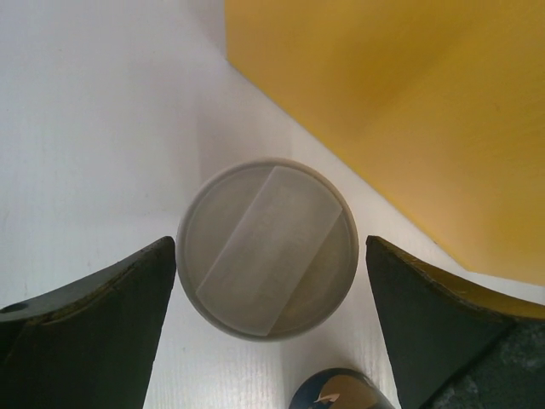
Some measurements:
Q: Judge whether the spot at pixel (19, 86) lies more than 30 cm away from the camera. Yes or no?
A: No.
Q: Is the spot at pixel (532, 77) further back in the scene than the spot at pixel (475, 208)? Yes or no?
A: No.
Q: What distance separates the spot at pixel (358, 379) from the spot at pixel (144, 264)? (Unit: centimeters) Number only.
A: 17.8
